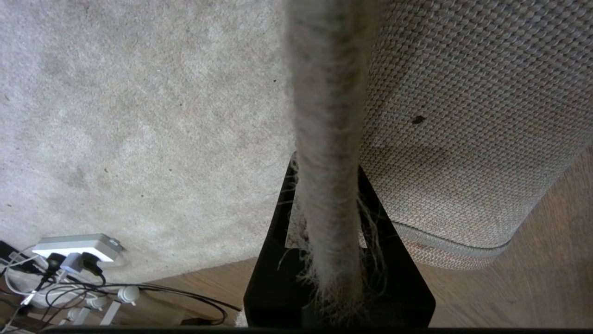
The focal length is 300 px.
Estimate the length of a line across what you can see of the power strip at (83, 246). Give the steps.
Actual span ≈ 17.7 cm
Edges: (38, 243), (125, 249)
Apparent span = √((125 - 38)² + (249 - 243)²) = 87 px
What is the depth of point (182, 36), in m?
0.243
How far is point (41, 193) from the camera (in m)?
0.463
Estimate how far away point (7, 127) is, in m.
0.358
